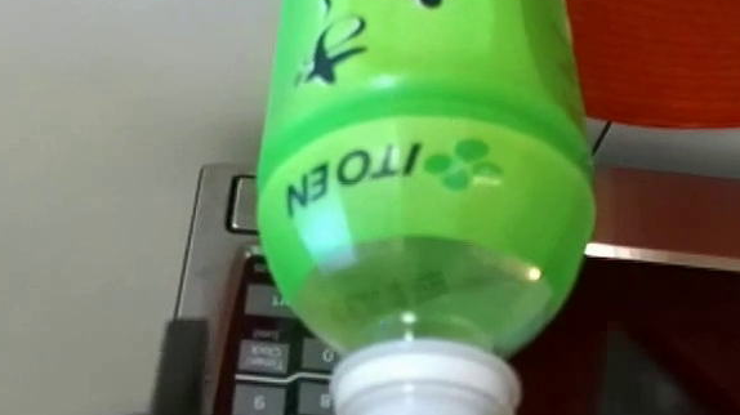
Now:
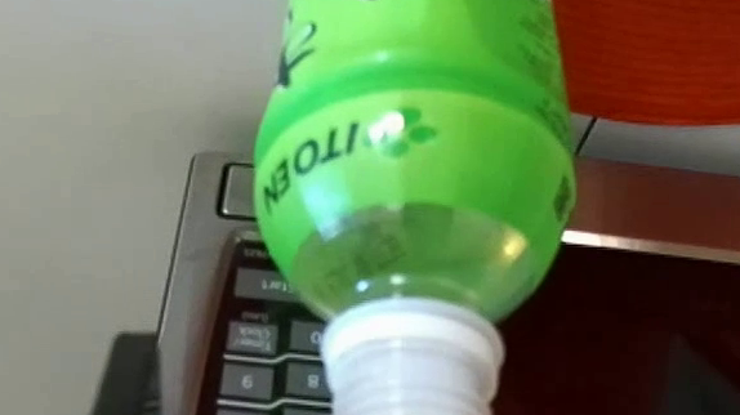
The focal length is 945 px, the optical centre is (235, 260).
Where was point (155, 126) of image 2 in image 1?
[163, 136]
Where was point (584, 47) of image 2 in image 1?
[598, 53]
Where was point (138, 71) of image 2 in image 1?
[145, 82]
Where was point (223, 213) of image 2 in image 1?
[232, 227]
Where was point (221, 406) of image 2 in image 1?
out of view
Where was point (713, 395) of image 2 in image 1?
on the gripper
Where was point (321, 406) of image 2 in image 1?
out of view
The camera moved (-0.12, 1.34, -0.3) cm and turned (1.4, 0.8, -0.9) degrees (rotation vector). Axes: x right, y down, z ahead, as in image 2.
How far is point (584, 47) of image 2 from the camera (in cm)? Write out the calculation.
Same point in image 1: (598, 53)
Lens distortion: small
Corrected for the turn = (598, 53) rotated by (-1.4, -0.8, 0.9) degrees = (584, 84)
Shift in y = 84 − 47 = 37 px
Pixels from centre = 84 − 260 = -176 px
Depth = (focal length × move down − pixels from centre × move ahead) / shift = (945 × 1.34 − (-176) × (-0.3)) / 37 = (1266.3 − 52.8) / 37 = 1213.5 / 37 = 32.8 cm
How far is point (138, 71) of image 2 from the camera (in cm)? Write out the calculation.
Same point in image 1: (145, 82)
Lens distortion: small
Corrected for the turn = (145, 82) rotated by (-1.4, -0.8, 0.9) degrees = (135, 104)
Shift in y = 104 − 71 = 33 px
Pixels from centre = 104 − 260 = -156 px
Depth = (focal length × move down − pixels from centre × move ahead) / shift = (945 × 1.34 − (-156) × (-0.3)) / 33 = (1266.3 − 46.8) / 33 = 1219.5 / 33 = 37.0 cm
